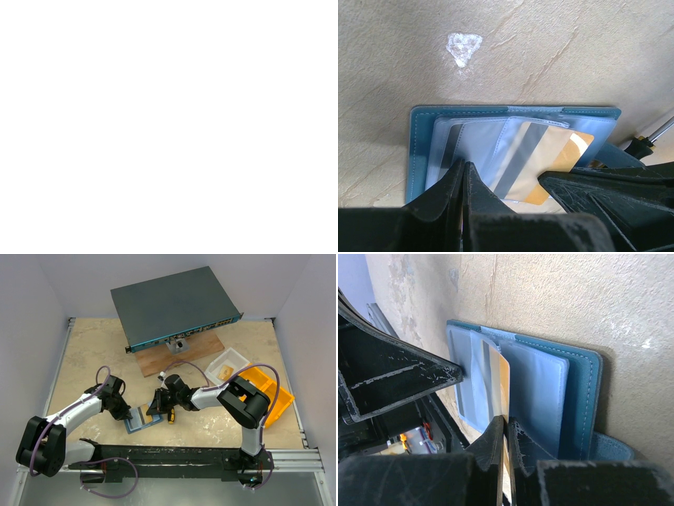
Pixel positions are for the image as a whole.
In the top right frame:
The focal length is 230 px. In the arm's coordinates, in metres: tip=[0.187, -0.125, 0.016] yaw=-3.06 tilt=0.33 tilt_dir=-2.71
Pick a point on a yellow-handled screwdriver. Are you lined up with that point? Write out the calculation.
Yellow-handled screwdriver: at (665, 128)
Going straight down, the gripper lands at: (459, 151)
Error right in the image: about 0.219 m
Error up in the image: about -0.035 m, ignoring height (the point only appears above the landing spot because of the viewpoint)
Image right, in the arm's axes = (cos(yaw), sin(yaw)) = (cos(-3.06), sin(-3.06)) = (-0.997, -0.082)
Image up, in the arm's axes = (-sin(yaw), cos(yaw)) = (0.082, -0.997)
Move = error right * image right + error up * image up = 0.219 * (-0.997, -0.082) + (-0.035) * (0.082, -0.997) = (-0.221, 0.017) m
New position = tip + move = (0.187, -0.125) + (-0.221, 0.017) = (-0.034, -0.108) m
Distance to move = sqrt((-0.221)^2 + 0.017^2) = 0.222 m
Lined up (within 0.02 m)? 0.222 >= 0.02, so no
